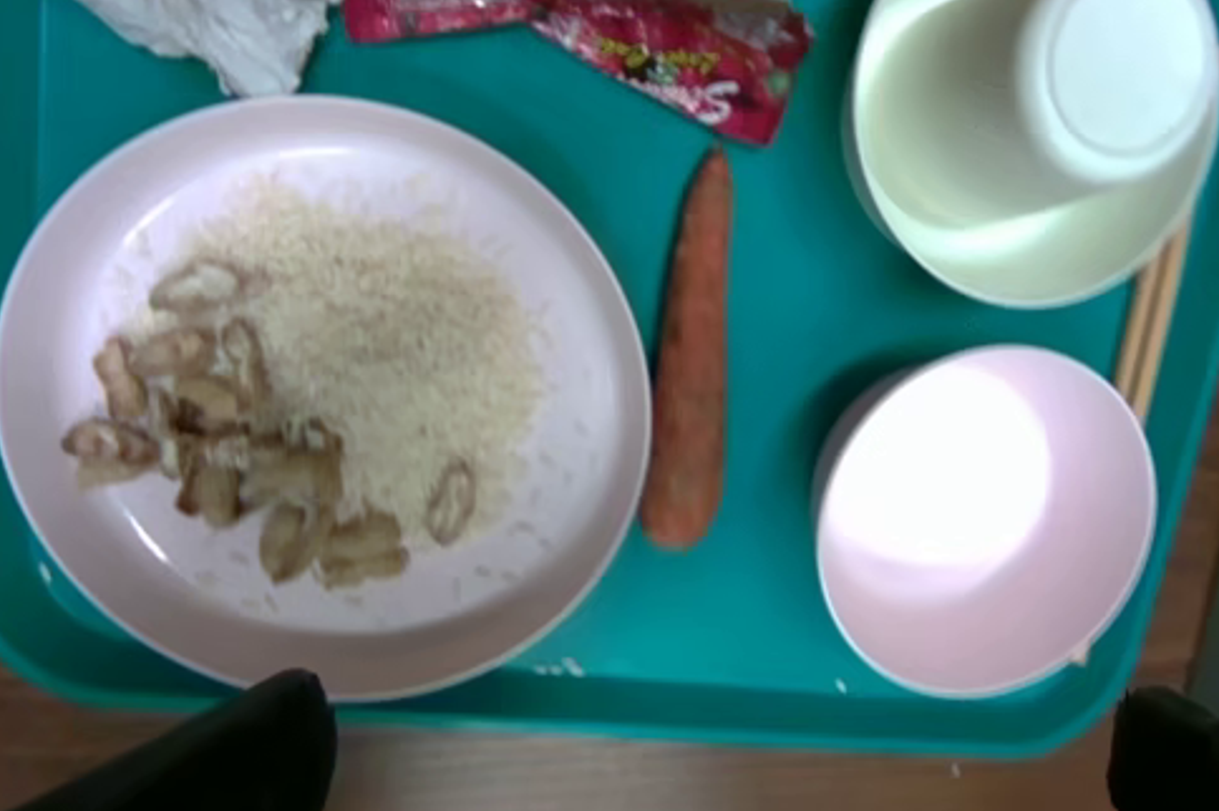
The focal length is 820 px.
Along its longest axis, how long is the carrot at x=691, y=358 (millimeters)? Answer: 130 mm
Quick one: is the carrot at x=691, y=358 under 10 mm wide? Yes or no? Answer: no
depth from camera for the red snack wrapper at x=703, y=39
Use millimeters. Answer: 243 mm
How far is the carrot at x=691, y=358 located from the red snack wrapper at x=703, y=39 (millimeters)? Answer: 96 mm
